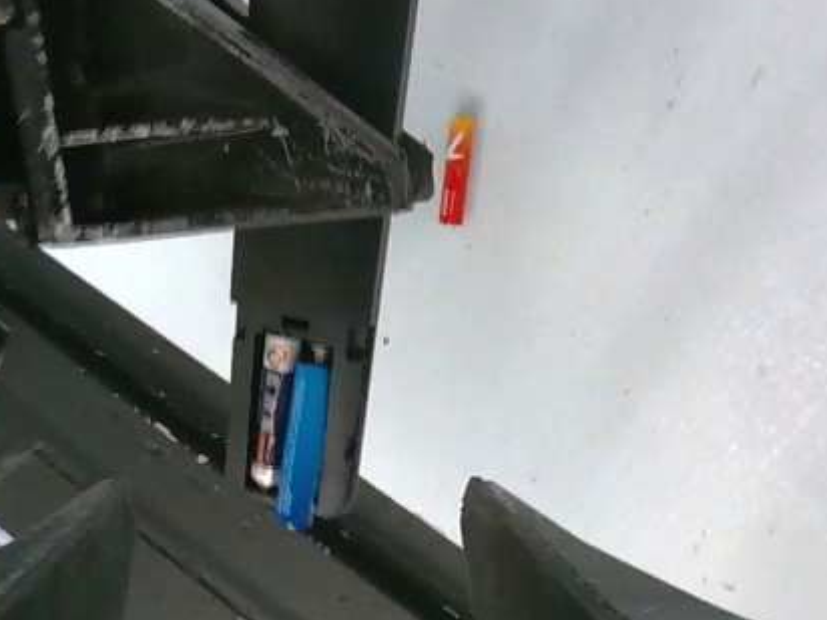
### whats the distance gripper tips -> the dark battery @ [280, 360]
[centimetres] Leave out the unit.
6.8

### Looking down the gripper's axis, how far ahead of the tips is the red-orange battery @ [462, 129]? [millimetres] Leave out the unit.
206

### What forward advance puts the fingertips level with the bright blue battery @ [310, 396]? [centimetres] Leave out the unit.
5.2

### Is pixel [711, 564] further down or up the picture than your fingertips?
down

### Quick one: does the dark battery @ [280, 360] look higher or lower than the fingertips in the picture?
higher

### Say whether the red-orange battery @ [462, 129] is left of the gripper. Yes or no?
no

